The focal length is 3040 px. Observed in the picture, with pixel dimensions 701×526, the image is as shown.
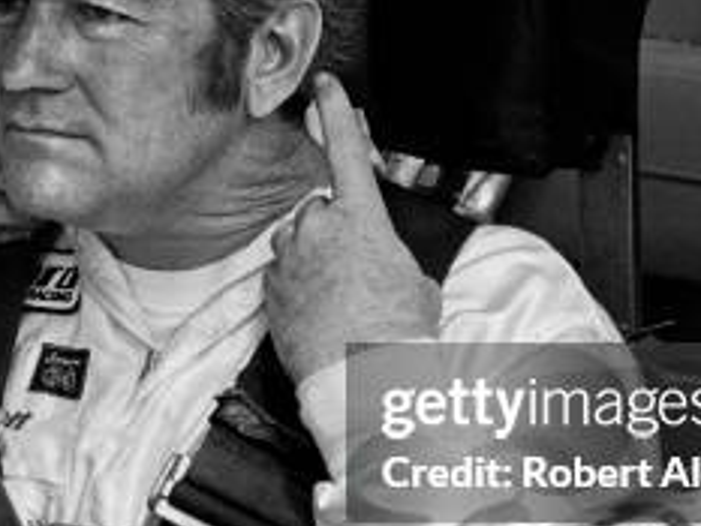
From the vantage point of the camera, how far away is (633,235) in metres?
2.89

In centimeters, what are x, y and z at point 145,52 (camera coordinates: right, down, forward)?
(-17, -18, 259)

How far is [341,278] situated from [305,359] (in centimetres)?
9

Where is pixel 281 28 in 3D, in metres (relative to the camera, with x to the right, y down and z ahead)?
(-0.06, -0.21, 2.70)

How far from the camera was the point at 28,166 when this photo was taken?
8.38ft

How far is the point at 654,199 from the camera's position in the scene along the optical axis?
13.4 feet

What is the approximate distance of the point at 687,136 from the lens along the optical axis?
4120 millimetres

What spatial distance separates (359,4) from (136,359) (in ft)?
1.31

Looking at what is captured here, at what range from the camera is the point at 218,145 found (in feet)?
8.81

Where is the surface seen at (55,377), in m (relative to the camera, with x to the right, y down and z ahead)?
(-0.26, 0.10, 2.70)

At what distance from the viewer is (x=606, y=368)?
2.54 m

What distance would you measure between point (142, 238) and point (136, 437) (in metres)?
0.22

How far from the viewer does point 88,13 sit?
8.43ft

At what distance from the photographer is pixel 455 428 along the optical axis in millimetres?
2364

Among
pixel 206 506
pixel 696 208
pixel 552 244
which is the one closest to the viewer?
pixel 206 506

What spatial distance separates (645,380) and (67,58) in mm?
587

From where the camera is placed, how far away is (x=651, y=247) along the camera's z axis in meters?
4.02

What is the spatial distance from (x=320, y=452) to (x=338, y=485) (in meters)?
0.08

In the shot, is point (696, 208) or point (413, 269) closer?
point (413, 269)

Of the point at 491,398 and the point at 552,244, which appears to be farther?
the point at 552,244

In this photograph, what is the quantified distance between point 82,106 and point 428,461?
47 centimetres

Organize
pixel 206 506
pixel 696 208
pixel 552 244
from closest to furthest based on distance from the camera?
pixel 206 506 → pixel 552 244 → pixel 696 208

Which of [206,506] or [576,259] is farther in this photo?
[576,259]
